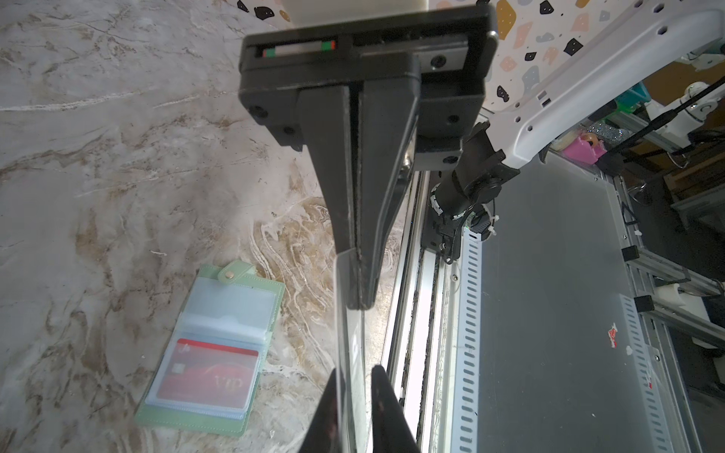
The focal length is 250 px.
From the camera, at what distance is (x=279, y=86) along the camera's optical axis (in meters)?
0.099

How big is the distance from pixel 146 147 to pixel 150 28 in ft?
0.780

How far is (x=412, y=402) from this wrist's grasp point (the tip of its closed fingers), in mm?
294

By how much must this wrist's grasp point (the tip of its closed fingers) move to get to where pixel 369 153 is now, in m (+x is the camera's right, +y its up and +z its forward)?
(0.005, 0.080, 0.001)

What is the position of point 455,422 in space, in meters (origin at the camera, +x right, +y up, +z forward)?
(0.131, -0.228, 0.340)

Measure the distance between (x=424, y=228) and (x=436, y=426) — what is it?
0.873 feet

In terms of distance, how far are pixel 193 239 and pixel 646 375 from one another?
0.796m

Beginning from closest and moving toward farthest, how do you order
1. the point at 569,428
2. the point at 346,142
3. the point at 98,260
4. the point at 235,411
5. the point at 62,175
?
the point at 346,142, the point at 235,411, the point at 98,260, the point at 62,175, the point at 569,428

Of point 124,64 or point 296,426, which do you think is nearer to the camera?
point 296,426

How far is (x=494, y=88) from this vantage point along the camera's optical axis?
0.601m

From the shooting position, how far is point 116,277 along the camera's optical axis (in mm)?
291

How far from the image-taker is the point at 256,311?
313 mm

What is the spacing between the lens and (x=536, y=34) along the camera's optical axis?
504mm

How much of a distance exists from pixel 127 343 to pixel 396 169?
34.0 cm

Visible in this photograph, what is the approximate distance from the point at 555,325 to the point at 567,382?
0.084 m

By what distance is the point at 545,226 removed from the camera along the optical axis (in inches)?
21.36

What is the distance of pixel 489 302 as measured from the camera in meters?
0.427

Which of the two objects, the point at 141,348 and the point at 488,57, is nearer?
the point at 488,57

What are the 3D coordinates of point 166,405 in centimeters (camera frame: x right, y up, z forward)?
(-19.2, -15.7, 25.7)

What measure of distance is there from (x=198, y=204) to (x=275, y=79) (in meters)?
0.309

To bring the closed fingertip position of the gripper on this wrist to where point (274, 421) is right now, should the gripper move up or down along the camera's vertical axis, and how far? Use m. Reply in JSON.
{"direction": "down", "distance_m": 0.140}

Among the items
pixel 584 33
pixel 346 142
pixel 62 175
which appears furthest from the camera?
pixel 584 33

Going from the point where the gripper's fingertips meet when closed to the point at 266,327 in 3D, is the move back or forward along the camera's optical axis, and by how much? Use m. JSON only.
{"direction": "forward", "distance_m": 0.217}

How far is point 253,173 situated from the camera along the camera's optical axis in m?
0.389

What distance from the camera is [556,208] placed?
57.7 cm

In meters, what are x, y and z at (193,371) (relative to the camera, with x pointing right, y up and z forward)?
(-0.174, -0.132, 0.272)

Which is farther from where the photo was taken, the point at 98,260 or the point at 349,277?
the point at 98,260
